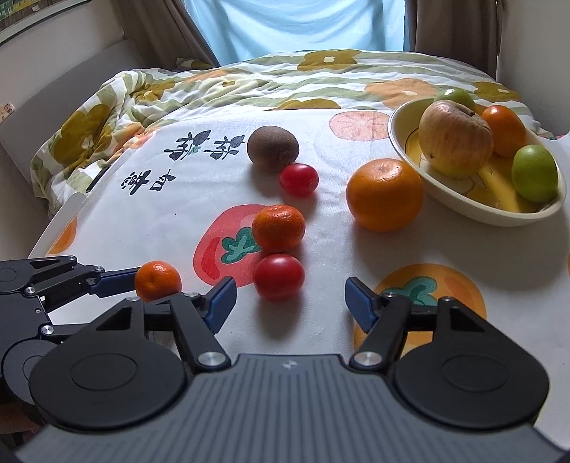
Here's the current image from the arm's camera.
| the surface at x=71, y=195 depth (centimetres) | 26 |
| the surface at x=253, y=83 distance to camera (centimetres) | 95 |
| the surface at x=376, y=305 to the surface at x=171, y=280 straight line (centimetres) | 14 |
